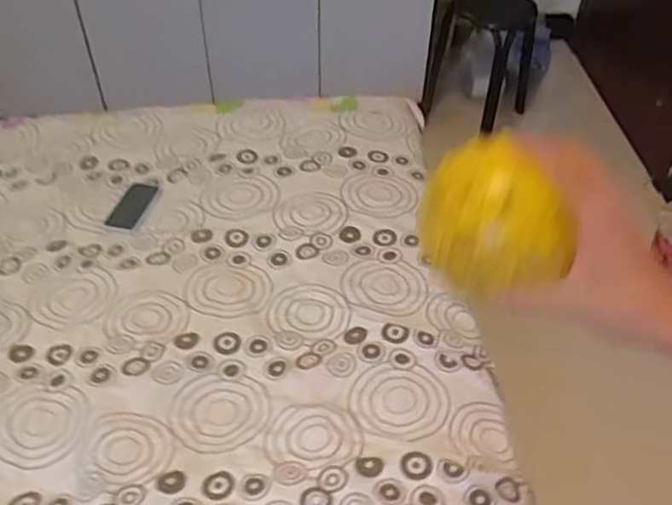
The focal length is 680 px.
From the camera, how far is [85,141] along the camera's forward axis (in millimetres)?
1622

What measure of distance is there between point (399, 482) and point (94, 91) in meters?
1.870

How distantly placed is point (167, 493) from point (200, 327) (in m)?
0.314

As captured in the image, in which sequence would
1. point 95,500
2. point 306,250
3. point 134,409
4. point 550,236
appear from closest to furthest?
point 550,236 < point 95,500 < point 134,409 < point 306,250

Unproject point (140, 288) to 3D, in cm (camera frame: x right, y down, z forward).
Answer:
(-37.1, 6.9, 128.4)

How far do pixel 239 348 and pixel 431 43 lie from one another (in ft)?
5.875

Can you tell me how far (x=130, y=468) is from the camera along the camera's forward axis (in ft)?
3.353

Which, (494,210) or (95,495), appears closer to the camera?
(494,210)

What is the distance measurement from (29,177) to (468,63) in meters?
1.841

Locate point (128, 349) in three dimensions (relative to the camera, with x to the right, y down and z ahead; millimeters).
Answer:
(-365, 170, 1190)

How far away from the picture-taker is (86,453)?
41.35 inches

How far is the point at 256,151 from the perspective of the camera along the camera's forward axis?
1.594 meters

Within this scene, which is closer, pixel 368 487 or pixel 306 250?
pixel 368 487

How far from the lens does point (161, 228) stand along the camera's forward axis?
55.80 inches

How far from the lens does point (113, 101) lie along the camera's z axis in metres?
2.429

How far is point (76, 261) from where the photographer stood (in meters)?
1.352

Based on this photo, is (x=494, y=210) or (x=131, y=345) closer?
(x=494, y=210)

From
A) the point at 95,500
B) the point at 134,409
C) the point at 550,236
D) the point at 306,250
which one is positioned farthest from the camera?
the point at 306,250

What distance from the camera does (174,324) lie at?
1228mm

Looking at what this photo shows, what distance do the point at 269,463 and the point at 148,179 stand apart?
2.555 ft

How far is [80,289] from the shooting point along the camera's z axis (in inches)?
50.79

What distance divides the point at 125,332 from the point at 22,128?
79.5 cm

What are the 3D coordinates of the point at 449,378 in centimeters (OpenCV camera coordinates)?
(19.8, 21.9, 117.7)
